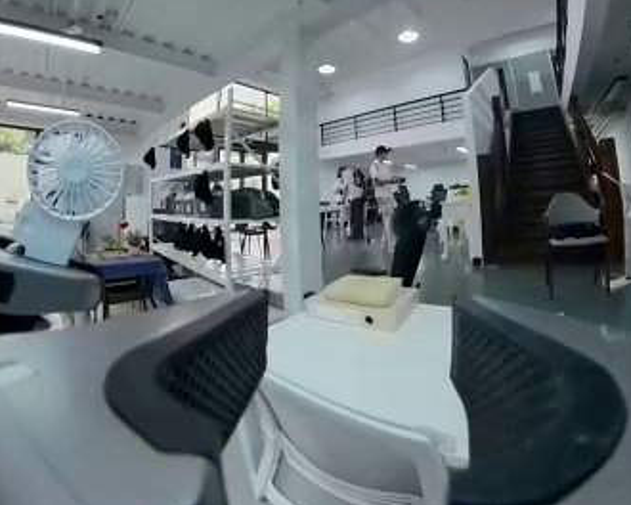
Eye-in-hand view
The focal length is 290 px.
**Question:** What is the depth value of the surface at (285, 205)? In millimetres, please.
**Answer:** ~2212 mm

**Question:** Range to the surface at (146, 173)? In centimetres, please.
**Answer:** ~528.8 cm

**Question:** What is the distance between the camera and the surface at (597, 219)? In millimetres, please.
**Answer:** ~1662 mm

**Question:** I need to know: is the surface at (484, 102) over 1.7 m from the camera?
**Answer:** Yes

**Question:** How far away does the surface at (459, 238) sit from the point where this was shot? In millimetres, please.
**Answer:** ~3997 mm

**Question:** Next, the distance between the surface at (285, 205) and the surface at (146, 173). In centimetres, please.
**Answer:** ~453.1 cm

